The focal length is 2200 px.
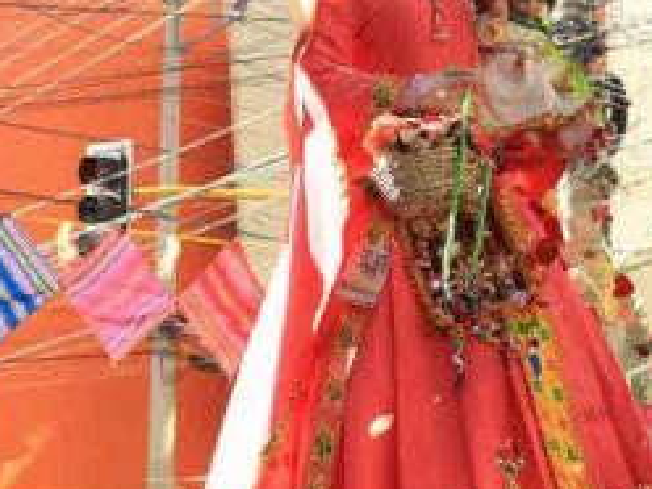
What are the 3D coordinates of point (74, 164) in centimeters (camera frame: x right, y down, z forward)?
(-378, -121, 3334)

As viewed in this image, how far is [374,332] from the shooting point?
231 inches

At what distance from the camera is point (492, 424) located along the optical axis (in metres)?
5.69

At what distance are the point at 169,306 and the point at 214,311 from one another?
1.36 metres

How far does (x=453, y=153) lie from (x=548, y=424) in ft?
2.45

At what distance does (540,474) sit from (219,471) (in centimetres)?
85

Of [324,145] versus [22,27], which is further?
[22,27]

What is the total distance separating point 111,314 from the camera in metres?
21.2

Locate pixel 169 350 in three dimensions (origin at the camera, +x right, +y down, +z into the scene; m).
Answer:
(-1.78, 1.21, 25.33)

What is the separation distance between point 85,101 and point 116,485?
6004 millimetres

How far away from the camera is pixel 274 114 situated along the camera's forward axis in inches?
1256

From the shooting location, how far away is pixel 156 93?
104 ft

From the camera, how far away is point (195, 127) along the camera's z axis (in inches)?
1324

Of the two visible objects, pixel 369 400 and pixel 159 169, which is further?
pixel 159 169

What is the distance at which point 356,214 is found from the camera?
235 inches

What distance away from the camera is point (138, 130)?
3381cm

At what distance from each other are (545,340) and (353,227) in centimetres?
60

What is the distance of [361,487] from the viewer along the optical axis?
566 cm

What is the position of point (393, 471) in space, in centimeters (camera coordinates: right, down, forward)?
(17, 58, 569)

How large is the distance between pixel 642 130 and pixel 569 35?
403 cm
